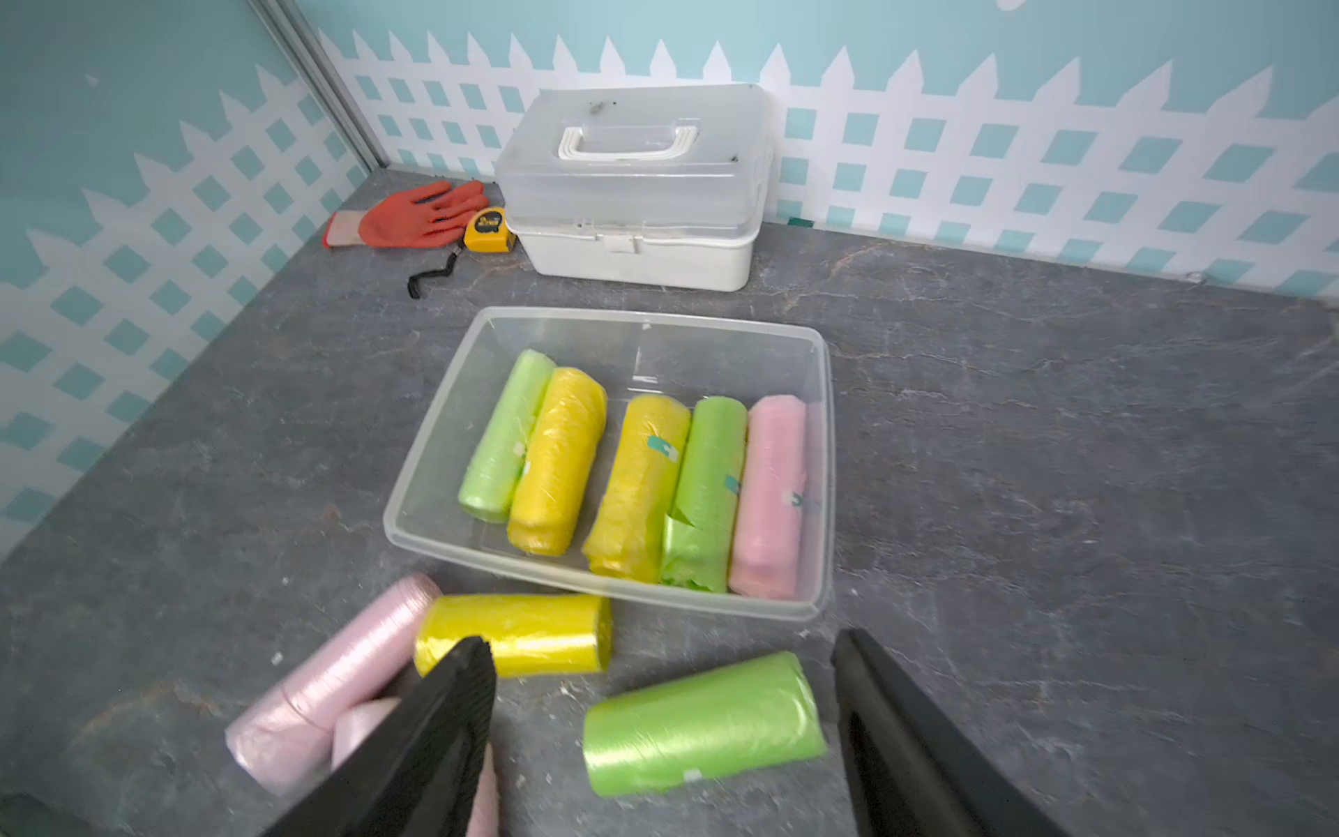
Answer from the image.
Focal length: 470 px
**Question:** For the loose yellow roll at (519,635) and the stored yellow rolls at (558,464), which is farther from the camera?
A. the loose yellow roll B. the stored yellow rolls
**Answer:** B

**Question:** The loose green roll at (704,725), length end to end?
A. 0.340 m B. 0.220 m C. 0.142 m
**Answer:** C

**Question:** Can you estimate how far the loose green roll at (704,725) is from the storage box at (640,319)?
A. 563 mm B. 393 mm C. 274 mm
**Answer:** C

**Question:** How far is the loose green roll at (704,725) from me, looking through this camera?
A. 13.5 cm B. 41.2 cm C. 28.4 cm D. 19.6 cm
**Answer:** C

